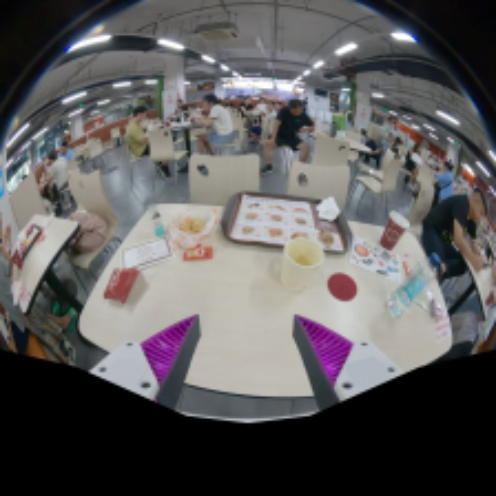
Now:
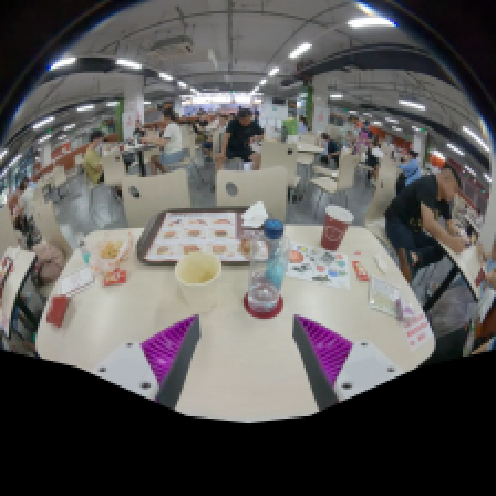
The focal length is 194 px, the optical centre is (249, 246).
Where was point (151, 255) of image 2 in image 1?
[237, 234]
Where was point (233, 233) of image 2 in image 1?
[312, 223]
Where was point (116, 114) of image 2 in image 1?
[154, 91]
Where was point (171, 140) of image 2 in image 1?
[219, 121]
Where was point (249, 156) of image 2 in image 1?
[297, 145]
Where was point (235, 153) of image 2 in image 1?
[284, 141]
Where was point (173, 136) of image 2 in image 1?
[221, 117]
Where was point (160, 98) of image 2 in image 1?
[200, 79]
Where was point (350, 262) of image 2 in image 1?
[401, 262]
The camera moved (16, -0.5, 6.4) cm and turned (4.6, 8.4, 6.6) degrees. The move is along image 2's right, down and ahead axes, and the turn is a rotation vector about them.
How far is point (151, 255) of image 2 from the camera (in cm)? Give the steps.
Match in image 1: (237, 234)
Lens distortion: too large to triangulate
Depth by eye ≈ 51.4 cm
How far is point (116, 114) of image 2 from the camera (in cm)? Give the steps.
Match in image 1: (154, 91)
Lens distortion: too large to triangulate
Depth by eye ≈ 401.9 cm
